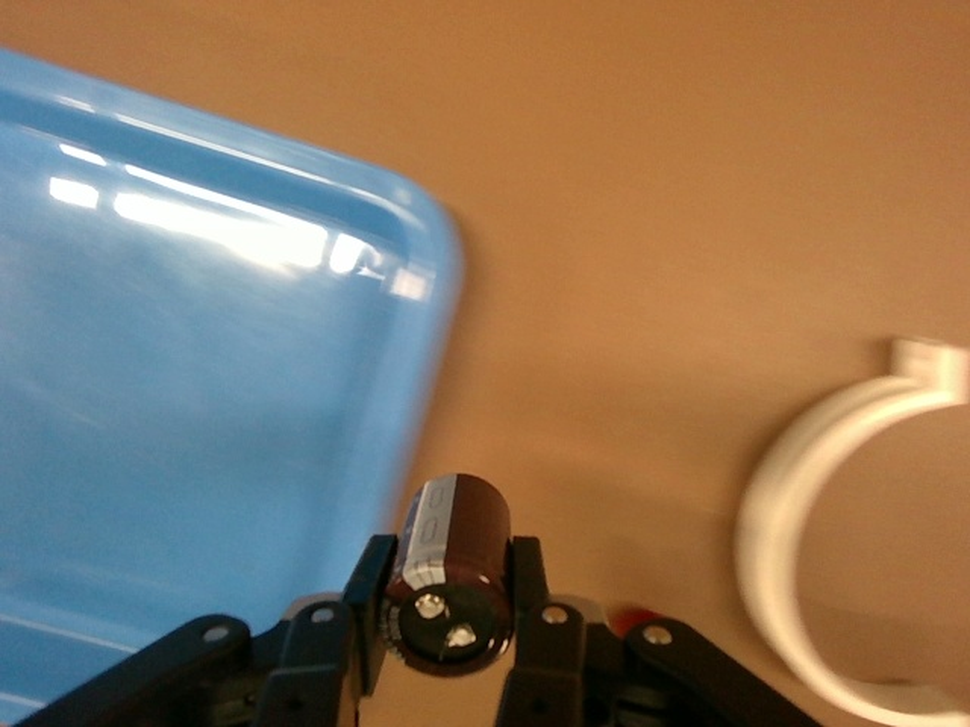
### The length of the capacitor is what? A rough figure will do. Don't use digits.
Five centimetres

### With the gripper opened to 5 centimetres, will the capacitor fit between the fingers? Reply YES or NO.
YES

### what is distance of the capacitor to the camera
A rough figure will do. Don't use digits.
Twelve centimetres

